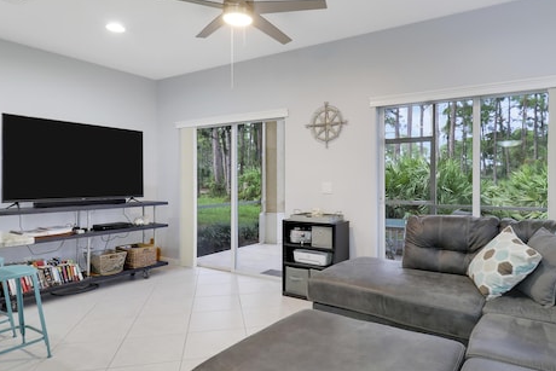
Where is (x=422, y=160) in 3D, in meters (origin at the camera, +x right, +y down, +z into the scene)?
(1.47, -0.25, 3.67)

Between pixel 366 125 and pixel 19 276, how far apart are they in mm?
3223

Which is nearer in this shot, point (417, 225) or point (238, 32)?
point (417, 225)

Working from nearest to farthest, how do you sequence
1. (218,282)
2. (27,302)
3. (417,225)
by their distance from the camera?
(417,225) < (27,302) < (218,282)

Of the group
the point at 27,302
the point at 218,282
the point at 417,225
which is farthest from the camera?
the point at 218,282

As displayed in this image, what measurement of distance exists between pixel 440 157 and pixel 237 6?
2.30 meters

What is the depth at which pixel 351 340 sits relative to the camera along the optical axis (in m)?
1.58

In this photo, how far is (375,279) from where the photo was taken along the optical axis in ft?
8.35

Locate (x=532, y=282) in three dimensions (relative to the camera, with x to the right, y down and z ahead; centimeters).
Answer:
(150, 57, 207)

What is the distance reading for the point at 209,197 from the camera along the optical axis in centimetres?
541

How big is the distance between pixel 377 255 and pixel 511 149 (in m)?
1.59

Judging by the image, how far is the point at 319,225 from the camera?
3.82 m

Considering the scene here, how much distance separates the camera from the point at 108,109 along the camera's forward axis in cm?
512

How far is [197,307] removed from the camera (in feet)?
11.9

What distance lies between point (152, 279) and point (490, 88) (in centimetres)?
429

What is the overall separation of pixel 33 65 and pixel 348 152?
3.69m

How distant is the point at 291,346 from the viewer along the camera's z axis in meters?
1.53

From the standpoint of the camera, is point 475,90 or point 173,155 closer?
point 475,90

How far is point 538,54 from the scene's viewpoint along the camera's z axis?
3.02 m

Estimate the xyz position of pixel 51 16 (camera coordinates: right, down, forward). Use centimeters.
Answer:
(-208, -155, 361)

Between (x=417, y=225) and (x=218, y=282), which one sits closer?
(x=417, y=225)

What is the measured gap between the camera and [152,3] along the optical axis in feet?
10.9

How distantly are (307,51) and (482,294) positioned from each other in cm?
317
